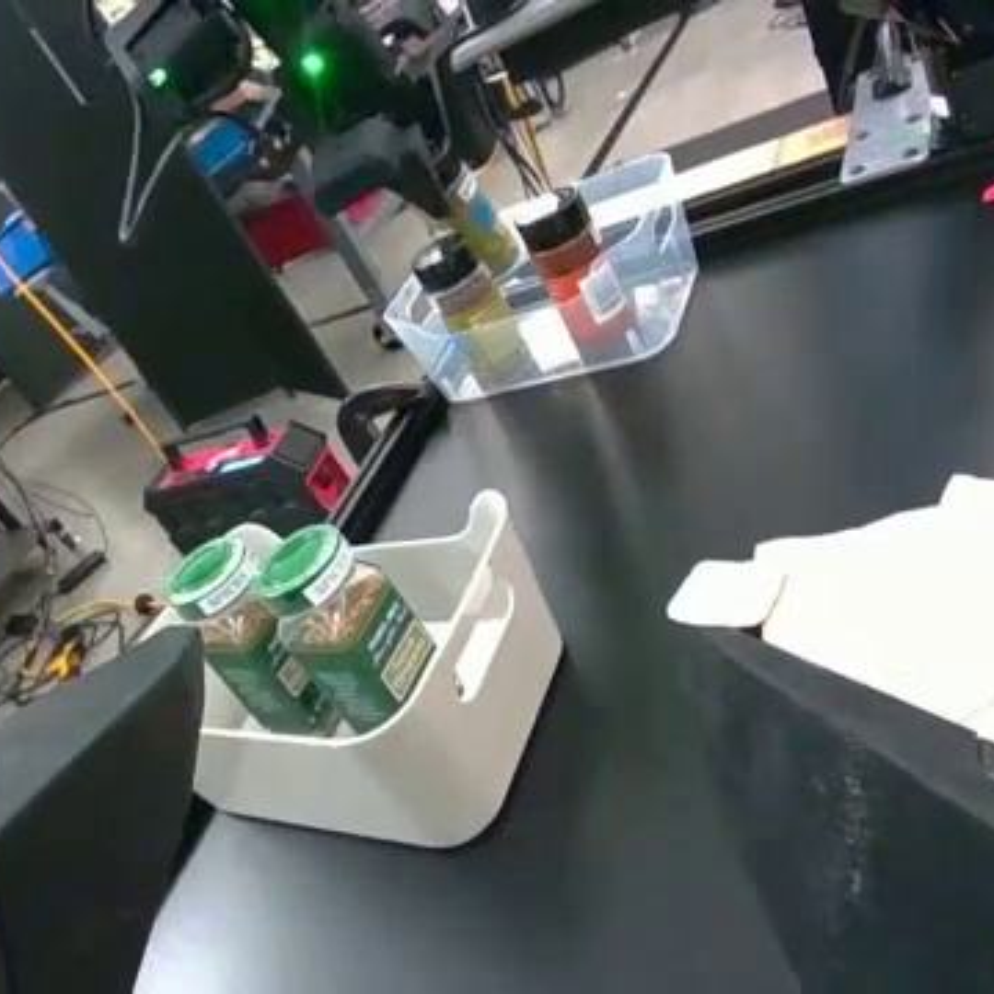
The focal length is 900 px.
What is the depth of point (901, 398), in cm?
42.5
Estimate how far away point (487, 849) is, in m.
0.35
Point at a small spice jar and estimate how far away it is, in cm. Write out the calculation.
Location: (559, 233)
Endpoints: (541, 196), (618, 358)
Apparent size = sqrt((618 - 541)^2 + (358 - 196)^2) = 179 px
Actual size ≈ 11.5 cm
Depth = focal length * actual size / apparent size = 900 * 11.5 / 179 = 57.8 cm
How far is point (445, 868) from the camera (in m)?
0.36
